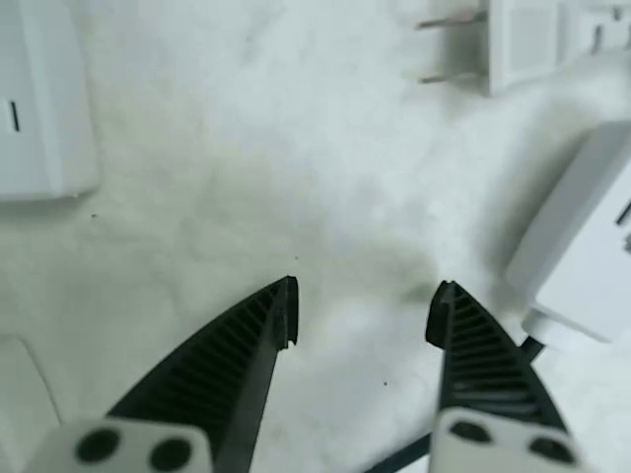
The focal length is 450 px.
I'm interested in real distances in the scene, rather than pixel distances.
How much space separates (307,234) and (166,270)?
0.05 m

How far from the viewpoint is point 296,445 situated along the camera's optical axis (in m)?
0.17

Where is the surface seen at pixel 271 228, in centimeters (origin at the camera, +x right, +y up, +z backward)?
(-1.3, 0.2, -15.3)

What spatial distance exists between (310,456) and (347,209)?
0.308 feet

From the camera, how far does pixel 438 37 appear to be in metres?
0.14

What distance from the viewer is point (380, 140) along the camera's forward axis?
0.14 meters

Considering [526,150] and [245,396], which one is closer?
[245,396]

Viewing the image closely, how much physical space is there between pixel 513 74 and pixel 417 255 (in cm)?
6.2

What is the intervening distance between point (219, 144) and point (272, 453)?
0.377 ft

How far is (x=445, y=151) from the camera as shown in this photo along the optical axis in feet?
0.47

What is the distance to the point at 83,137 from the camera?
0.485ft

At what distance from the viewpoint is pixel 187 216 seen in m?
0.15

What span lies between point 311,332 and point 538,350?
74 millimetres

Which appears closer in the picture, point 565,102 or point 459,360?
point 459,360

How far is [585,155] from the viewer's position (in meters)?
0.13

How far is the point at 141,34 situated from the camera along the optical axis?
0.14 metres

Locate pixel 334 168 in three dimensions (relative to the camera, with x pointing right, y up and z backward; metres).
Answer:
(0.008, 0.021, -0.147)

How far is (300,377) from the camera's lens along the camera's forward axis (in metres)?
0.16

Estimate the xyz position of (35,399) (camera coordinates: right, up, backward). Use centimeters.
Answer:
(-10.3, -6.3, -16.9)

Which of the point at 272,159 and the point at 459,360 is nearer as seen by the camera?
the point at 459,360

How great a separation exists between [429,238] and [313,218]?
40 mm
